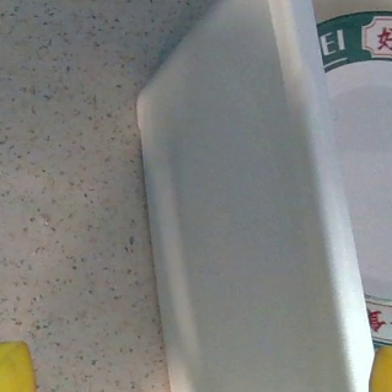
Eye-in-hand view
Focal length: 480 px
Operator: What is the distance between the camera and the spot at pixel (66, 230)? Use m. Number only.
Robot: 0.291
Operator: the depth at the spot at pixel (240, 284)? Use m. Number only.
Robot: 0.212
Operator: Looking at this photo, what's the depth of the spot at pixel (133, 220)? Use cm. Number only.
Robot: 31.5
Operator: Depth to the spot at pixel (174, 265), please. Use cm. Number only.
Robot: 27.9
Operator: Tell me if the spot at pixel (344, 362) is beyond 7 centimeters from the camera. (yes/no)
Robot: yes
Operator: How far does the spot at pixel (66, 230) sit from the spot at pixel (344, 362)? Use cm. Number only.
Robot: 19.2
